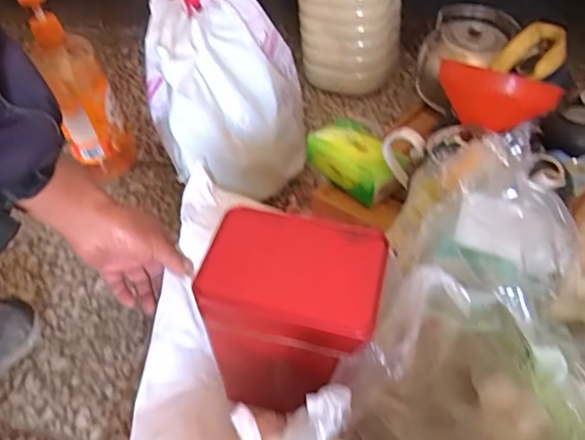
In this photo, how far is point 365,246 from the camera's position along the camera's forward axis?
14.33 inches

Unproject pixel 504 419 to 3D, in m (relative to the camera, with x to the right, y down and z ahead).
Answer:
(0.145, 0.136, 0.337)

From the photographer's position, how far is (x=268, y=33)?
0.667 m

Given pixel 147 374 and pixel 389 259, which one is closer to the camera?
pixel 389 259

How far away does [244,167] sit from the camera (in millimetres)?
620

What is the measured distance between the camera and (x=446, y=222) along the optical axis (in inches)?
15.36

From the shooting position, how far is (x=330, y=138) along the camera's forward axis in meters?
0.589

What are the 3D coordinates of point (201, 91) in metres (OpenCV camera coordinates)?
(-0.104, -0.147, 0.564)

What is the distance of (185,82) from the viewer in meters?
0.547

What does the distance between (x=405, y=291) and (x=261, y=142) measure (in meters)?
0.331

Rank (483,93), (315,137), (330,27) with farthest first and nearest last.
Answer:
(330,27), (315,137), (483,93)

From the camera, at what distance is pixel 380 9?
2.523 feet

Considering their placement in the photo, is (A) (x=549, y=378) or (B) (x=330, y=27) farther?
(B) (x=330, y=27)

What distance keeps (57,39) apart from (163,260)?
35.3 centimetres

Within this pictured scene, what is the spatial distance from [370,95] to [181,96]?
429 mm

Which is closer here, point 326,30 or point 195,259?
point 195,259

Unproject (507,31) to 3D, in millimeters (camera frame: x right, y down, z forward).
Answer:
(303, -265, 695)

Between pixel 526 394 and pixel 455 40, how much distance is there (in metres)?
0.487

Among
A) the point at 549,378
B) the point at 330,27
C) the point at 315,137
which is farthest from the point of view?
the point at 330,27

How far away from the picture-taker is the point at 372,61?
82.4 cm

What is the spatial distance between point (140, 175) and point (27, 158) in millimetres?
395

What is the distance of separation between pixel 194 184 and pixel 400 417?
368mm

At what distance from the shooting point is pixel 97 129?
68.8cm
